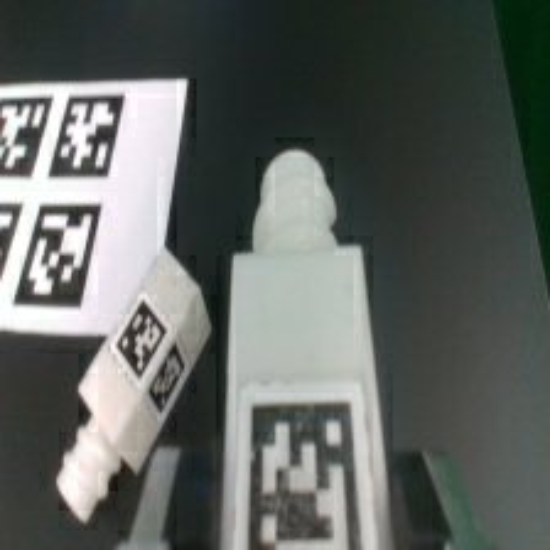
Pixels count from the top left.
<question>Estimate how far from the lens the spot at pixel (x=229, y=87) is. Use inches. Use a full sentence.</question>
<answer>The camera is separated from the spot at pixel (x=229, y=87) by 12.1 inches.</answer>
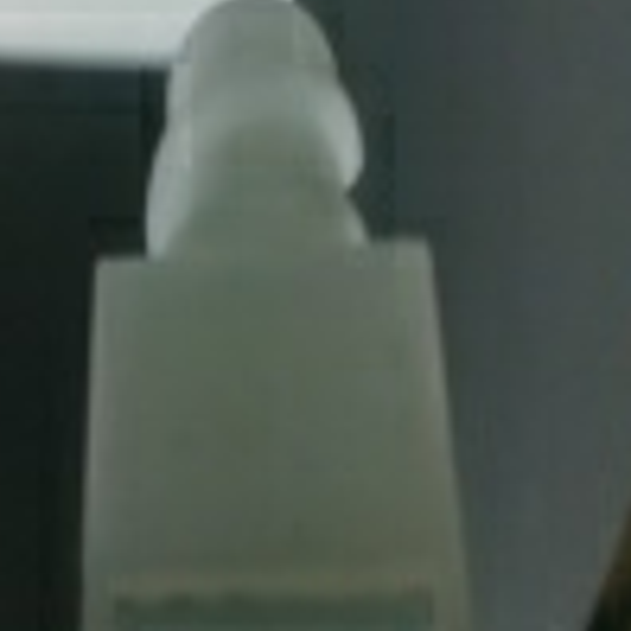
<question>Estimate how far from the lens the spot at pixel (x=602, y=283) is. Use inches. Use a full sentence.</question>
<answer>The camera is separated from the spot at pixel (x=602, y=283) by 12.7 inches.</answer>
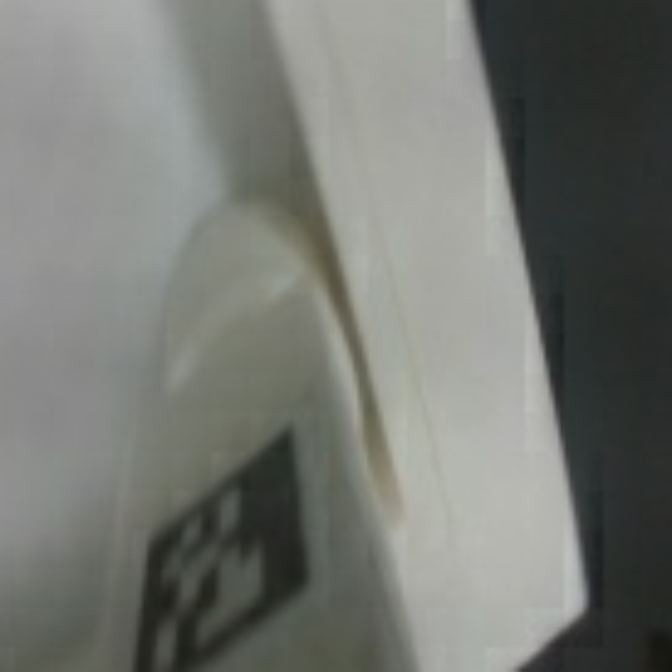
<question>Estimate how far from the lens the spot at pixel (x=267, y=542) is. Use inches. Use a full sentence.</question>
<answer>The camera is separated from the spot at pixel (x=267, y=542) by 3.4 inches.</answer>
